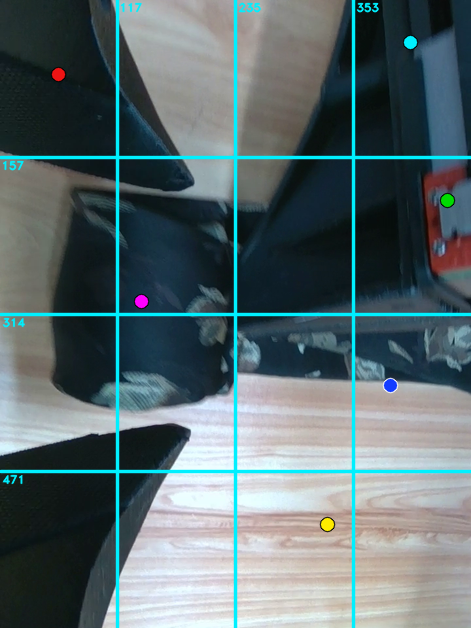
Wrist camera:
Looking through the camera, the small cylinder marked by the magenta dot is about 13.0 cm away.
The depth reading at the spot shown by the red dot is 7.6 cm.
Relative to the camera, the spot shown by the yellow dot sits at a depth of 20.0 cm.
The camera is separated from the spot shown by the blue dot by 19.4 cm.
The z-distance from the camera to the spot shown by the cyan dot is 9.1 cm.
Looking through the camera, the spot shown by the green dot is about 7.7 cm away.
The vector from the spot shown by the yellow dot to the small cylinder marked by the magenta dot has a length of 14.4 cm.
